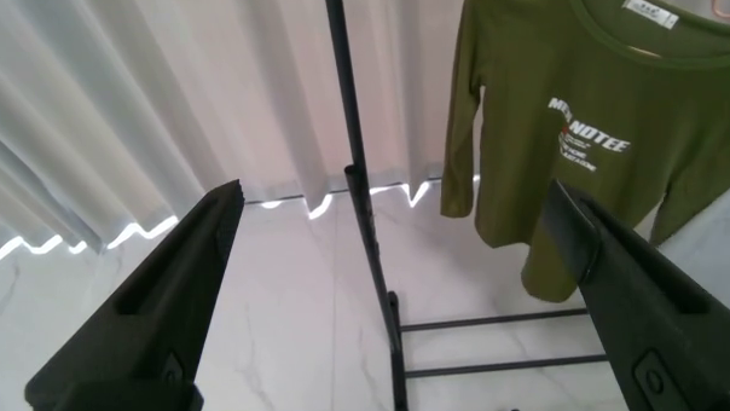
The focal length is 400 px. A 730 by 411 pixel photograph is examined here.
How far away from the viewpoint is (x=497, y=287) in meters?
1.29

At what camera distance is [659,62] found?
0.45 meters

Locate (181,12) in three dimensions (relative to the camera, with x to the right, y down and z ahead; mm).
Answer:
(-529, -557, 1104)

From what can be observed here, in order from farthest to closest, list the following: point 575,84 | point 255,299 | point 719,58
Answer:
1. point 255,299
2. point 575,84
3. point 719,58

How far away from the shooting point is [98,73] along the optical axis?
1.18 m

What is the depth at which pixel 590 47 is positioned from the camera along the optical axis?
0.50m

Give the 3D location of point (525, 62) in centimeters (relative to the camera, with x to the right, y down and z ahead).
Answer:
(24.2, -21.6, 58.6)

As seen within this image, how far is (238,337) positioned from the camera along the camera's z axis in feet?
4.26

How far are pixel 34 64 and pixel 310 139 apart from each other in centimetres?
87.6

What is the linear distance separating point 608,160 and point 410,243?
3.136 ft

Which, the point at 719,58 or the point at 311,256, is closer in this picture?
the point at 719,58

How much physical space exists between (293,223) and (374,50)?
2.457ft

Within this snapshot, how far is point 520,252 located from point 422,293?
1.210 feet

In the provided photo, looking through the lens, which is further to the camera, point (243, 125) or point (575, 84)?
point (243, 125)

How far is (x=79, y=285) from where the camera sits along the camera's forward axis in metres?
1.54

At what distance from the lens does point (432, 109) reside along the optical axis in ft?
4.60

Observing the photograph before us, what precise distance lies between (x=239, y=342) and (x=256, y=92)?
2.749ft

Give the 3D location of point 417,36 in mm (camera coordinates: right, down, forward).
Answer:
(163, -523, 1206)

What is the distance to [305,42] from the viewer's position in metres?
1.22

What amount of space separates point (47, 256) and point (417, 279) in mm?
1586

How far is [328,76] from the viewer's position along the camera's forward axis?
4.278 feet

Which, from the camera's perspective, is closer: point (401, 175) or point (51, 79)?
point (51, 79)

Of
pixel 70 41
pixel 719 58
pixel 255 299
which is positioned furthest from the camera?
pixel 255 299
